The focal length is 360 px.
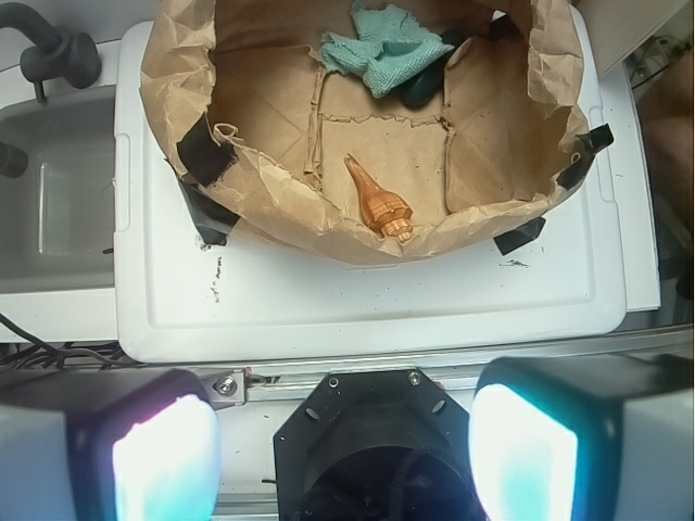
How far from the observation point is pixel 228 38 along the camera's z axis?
0.930 ft

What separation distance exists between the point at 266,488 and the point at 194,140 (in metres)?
0.26

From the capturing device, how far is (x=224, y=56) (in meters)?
0.29

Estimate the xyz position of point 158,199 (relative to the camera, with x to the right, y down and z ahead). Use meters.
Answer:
(-0.141, -0.055, 0.289)

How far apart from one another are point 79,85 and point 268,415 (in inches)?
13.58

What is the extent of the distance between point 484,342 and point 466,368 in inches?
0.99

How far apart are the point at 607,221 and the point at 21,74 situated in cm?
56.1

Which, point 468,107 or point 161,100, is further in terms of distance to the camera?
point 468,107

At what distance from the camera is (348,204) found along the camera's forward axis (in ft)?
0.94

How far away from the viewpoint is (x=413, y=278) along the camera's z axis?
283 millimetres

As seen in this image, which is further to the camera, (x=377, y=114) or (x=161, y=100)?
(x=377, y=114)

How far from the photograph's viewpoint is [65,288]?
30.3cm

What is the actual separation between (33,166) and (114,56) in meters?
0.14

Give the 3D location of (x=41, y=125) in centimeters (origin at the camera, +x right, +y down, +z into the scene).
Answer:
(-28.7, -14.0, 32.9)

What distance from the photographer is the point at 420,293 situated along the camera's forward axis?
0.28m

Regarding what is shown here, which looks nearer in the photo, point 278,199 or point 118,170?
point 278,199

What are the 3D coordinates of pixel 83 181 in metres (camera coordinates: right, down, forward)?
(-0.249, -0.085, 0.346)

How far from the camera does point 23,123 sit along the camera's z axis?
12.87 inches

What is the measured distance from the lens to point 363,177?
0.28 m

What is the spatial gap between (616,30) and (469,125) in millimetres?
146

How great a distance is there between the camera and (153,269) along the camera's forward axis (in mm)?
286
